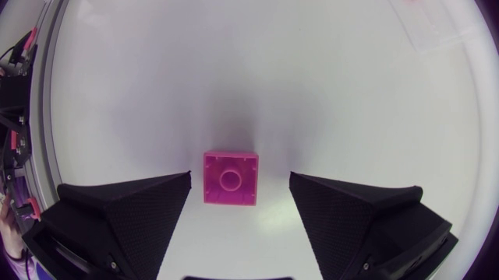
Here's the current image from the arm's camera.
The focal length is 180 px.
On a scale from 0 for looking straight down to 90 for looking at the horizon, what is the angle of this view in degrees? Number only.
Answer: 4
